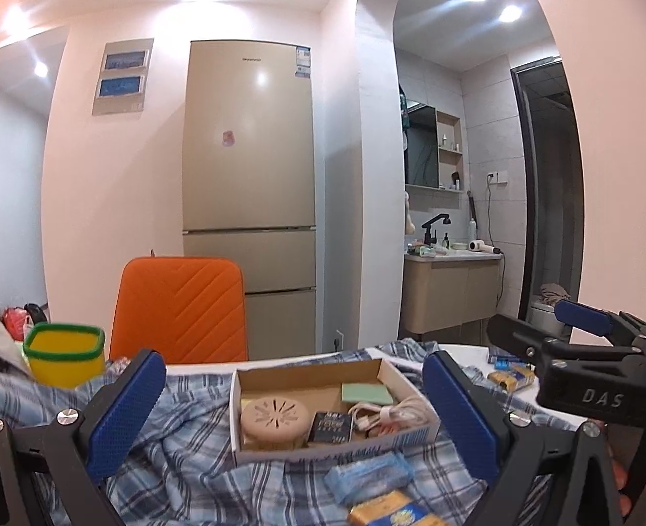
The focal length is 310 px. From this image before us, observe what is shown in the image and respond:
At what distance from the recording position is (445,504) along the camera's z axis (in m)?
0.22

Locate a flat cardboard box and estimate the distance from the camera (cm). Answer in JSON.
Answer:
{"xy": [385, 370], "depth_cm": 46.8}

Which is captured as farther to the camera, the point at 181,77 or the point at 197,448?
the point at 181,77

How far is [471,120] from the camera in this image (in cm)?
206.8

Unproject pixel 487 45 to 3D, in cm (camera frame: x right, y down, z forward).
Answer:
(125.7, -155.9, 157.6)

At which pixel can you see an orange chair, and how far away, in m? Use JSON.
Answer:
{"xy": [180, 308], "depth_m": 0.686}

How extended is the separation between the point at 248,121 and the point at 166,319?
0.81 metres

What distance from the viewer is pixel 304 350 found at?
1.28 metres

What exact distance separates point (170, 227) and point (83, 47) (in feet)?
4.49

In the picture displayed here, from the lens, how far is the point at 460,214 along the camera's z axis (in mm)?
2164

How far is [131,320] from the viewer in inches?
26.19

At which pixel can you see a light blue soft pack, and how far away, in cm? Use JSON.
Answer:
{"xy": [368, 473], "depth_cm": 24.6}

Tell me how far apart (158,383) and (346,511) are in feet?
0.80

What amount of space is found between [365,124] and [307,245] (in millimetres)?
656

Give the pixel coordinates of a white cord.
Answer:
[385, 415]

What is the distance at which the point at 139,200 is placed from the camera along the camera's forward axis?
139.2 cm

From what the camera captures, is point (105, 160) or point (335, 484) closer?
point (335, 484)

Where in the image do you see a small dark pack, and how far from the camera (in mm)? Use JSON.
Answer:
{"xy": [331, 427], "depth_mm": 331}

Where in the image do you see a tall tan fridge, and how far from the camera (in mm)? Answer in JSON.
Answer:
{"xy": [251, 154], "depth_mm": 1099}

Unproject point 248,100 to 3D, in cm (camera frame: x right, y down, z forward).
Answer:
(-28.2, -64.2, 106.4)

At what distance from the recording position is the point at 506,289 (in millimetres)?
1908

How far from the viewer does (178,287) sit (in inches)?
27.22
